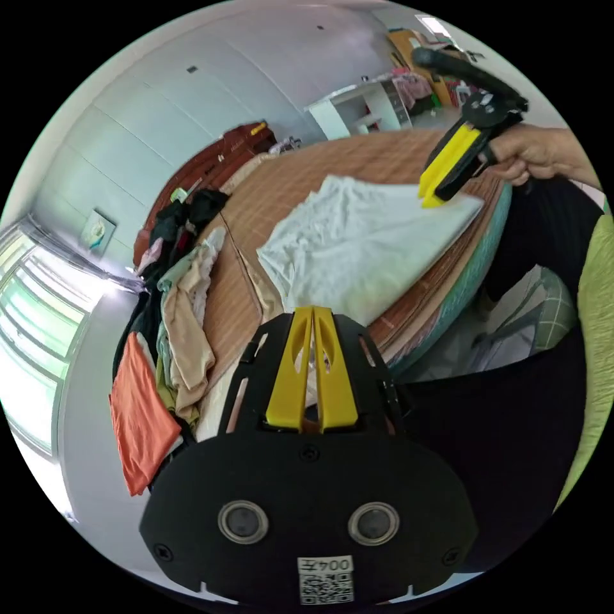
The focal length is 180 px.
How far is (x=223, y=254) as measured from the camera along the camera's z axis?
2.700 feet

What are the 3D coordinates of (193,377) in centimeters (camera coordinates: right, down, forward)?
(-33.1, 18.5, 44.2)

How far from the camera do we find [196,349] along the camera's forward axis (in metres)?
0.518

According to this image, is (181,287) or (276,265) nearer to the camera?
(276,265)

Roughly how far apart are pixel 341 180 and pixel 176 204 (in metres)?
2.085

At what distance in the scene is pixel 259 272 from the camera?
54.1 centimetres

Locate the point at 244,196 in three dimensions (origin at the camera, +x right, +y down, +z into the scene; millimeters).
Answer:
(-544, -986, 1292)

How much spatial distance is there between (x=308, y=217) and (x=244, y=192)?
1.339 m

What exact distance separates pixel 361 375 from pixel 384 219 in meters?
0.347

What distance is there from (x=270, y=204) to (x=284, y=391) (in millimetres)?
934

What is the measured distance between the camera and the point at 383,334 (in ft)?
0.784

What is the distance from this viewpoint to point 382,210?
0.337 metres

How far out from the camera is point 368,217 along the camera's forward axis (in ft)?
1.154

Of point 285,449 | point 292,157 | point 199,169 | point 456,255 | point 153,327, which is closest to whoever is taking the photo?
point 285,449

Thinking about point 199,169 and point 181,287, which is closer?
point 181,287

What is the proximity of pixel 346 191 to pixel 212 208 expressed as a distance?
177.6cm

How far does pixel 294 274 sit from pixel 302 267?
2.4 cm

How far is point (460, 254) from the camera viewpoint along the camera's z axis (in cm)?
22.0

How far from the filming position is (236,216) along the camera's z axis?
1.052 metres

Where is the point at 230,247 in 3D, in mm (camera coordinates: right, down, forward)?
(-382, -323, 811)

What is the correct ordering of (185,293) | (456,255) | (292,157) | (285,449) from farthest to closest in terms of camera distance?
1. (292,157)
2. (185,293)
3. (456,255)
4. (285,449)

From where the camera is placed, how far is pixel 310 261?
36.6 cm
